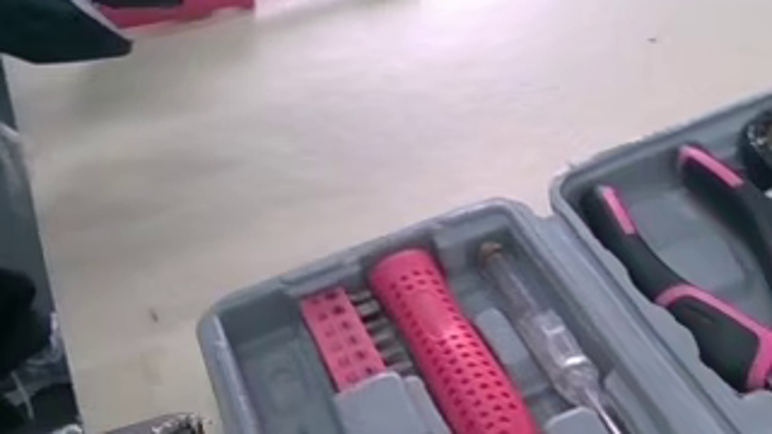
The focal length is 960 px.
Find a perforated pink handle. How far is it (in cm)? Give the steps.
Location: (486, 413)
Edges: (428, 389), (491, 354)
Size in the image = sqrt((491 - 428)^2 + (389 - 354)^2) = 72 px
Real size ≈ 2.2 cm
Depth = focal length * real size / size in the image = 960 * 2.2 / 72 = 29.3 cm
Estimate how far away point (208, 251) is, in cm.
37.6
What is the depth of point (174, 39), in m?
0.497
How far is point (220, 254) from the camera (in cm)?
37.3
